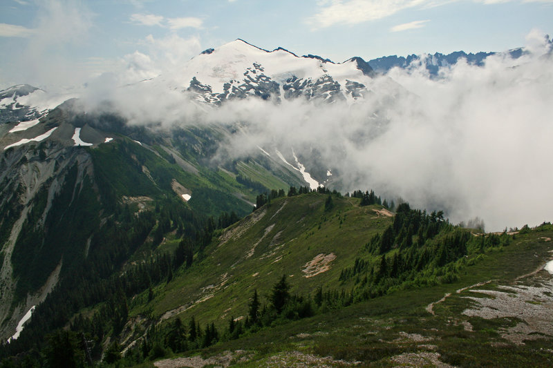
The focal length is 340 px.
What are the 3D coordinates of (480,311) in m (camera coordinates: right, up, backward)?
(24.65, -15.43, -41.12)

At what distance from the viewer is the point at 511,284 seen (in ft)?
167

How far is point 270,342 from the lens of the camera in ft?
147

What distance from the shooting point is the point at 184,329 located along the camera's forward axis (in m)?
71.2

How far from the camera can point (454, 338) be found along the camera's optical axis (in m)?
33.8

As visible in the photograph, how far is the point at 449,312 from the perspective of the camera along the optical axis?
1658 inches

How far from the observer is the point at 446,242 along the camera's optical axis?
7019 centimetres

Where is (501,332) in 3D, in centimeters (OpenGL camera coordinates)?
(2298, -1518, -3481)

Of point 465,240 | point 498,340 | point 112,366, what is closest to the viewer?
point 498,340

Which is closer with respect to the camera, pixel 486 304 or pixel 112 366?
pixel 486 304

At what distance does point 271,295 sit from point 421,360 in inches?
1500

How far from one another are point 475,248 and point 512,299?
27675 mm

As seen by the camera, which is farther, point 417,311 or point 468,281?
point 468,281

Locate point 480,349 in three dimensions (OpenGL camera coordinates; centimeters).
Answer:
(1811, -1465, -3022)

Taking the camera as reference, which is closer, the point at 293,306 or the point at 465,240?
the point at 293,306

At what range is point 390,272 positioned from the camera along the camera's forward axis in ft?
216

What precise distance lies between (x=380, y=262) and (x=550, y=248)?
30.4 m

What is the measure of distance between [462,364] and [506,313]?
17.7 metres

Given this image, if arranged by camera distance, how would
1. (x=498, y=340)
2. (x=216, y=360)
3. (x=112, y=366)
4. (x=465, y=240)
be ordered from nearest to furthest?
1. (x=498, y=340)
2. (x=216, y=360)
3. (x=112, y=366)
4. (x=465, y=240)

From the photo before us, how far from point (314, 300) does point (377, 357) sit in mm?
32803

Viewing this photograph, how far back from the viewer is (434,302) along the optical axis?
47.0m

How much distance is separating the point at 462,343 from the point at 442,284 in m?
25.9

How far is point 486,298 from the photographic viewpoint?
4550cm
